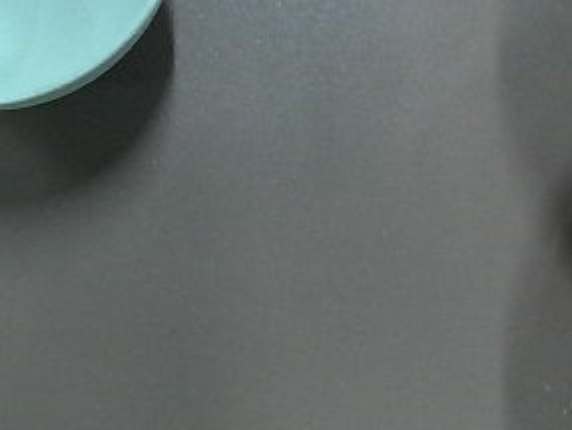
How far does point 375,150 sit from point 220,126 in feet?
0.197

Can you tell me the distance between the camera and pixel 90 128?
0.356m

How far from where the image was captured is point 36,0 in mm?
357

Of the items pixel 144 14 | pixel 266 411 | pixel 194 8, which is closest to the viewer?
pixel 144 14

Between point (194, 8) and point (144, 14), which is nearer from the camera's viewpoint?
point (144, 14)

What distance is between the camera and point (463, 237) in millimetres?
356

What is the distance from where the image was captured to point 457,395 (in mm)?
347

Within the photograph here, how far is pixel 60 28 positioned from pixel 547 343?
219mm

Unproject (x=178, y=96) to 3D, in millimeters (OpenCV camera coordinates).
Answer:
(-42, -46, 359)

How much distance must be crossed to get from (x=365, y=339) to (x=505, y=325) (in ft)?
0.171

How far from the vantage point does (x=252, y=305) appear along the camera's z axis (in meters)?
0.349

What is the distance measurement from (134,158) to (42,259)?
0.053 metres

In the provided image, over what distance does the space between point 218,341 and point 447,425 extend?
0.091 metres

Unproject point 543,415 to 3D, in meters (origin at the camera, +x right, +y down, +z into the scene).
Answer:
(0.095, 0.075, 0.348)

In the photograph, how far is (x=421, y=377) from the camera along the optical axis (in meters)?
0.348

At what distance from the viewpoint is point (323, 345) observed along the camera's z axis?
348 millimetres

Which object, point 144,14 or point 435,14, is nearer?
point 144,14

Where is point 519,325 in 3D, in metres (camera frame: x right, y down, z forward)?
(0.087, 0.042, 0.352)

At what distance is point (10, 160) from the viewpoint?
1.156 ft

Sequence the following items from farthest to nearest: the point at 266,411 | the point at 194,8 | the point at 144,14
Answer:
1. the point at 194,8
2. the point at 266,411
3. the point at 144,14

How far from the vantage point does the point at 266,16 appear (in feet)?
1.200

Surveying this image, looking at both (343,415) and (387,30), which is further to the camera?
(387,30)

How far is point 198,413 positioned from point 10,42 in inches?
6.27
